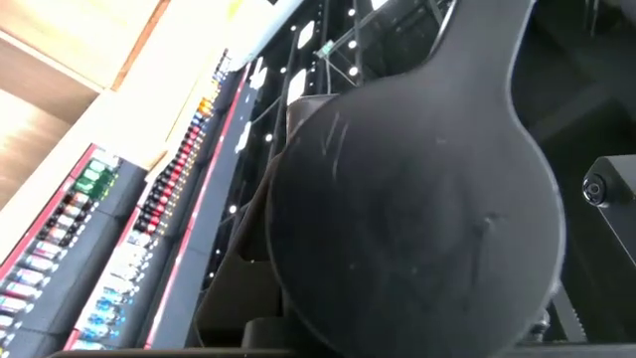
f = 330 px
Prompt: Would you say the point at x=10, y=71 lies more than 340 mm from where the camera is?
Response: yep

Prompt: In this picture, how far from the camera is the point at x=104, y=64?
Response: 667 mm

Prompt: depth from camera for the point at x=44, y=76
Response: 685 mm

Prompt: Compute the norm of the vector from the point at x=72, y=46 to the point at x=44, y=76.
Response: 112 mm

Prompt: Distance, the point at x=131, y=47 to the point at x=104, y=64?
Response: 82 mm

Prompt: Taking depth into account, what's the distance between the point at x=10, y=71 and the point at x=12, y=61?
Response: 30 mm

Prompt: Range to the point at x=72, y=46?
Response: 642 mm

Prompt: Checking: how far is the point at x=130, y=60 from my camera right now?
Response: 660 mm

